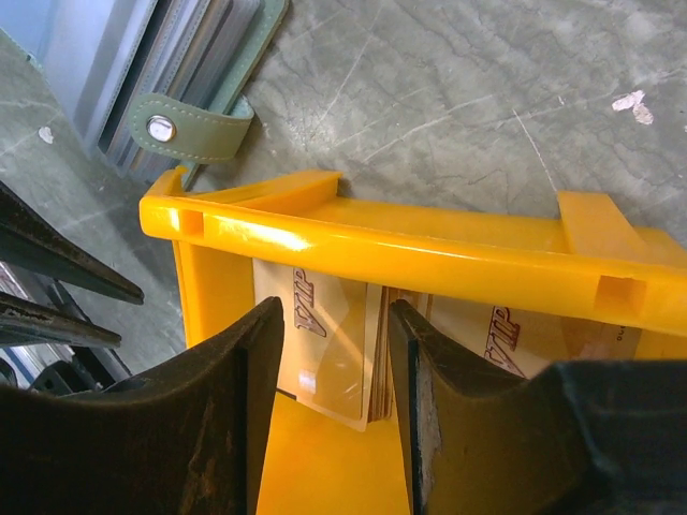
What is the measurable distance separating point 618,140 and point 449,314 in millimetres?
75

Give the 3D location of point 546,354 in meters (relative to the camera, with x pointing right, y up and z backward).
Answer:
(0.060, -0.031, -0.130)

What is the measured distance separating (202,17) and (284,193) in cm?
7.2

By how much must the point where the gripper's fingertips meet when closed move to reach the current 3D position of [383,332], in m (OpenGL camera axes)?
(0.015, -0.012, -0.009)

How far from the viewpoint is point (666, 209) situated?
0.421 feet

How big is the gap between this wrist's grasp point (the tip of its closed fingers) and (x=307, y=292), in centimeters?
2.1

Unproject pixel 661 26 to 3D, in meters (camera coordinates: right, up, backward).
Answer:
(0.086, 0.063, -0.116)

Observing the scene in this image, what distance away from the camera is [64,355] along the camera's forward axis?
0.919ft

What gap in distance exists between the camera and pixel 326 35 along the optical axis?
0.495 ft

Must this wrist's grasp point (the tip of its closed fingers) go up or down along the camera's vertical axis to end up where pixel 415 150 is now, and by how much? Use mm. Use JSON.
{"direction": "up", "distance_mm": 54}

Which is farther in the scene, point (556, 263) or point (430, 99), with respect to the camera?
point (430, 99)

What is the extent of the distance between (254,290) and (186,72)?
8.8 cm

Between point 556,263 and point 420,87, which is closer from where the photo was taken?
point 556,263

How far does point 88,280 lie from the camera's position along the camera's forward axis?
174 mm

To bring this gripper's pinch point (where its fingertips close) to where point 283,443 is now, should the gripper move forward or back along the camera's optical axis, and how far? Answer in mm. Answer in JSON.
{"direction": "forward", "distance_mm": 22}

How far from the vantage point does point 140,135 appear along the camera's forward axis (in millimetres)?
151

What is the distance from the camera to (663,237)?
123 mm

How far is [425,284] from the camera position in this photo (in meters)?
0.080

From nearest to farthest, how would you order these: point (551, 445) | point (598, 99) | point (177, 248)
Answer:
point (551, 445) < point (598, 99) < point (177, 248)

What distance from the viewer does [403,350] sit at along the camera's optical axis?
0.111 meters

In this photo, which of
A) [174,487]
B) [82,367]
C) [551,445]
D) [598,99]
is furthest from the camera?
[82,367]

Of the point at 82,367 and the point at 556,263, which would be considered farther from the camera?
the point at 82,367

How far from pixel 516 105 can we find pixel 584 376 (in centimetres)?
12.1

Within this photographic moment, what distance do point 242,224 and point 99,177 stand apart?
6.54 inches

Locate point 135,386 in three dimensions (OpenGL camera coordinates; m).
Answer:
(-0.039, -0.024, -0.076)

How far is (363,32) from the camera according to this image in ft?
0.479

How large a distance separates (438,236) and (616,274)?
0.184 ft
